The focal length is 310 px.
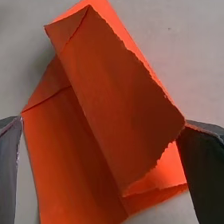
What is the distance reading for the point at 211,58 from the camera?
14.6 cm

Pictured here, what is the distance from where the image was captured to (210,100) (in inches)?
5.31

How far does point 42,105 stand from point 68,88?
0.057ft

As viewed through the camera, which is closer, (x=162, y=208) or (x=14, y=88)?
(x=162, y=208)

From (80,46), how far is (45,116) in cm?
4.6

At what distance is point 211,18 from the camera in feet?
0.52

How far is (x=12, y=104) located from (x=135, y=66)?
3.81 inches

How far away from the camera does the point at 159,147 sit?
0.336ft

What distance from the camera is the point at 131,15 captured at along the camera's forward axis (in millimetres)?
182

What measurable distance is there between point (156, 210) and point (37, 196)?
56 millimetres

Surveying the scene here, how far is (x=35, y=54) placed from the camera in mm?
198

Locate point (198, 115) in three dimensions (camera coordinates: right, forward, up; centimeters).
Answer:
(3.5, 13.3, -0.1)

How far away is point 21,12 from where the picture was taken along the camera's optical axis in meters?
0.23

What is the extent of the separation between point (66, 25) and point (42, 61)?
0.160ft

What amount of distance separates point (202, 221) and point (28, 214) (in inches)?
3.11

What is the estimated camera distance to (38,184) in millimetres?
147

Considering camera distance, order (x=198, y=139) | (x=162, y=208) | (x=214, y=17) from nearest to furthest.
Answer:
1. (x=198, y=139)
2. (x=162, y=208)
3. (x=214, y=17)

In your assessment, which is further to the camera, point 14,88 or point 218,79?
point 14,88

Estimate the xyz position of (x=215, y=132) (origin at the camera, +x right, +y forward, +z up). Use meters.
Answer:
(0.026, 0.083, -0.005)

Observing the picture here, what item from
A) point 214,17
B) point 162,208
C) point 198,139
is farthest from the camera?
point 214,17

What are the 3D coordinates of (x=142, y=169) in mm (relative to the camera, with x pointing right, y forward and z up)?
(10, 108, -19)

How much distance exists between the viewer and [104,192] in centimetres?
13.3

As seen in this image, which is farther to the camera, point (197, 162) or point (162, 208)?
point (162, 208)
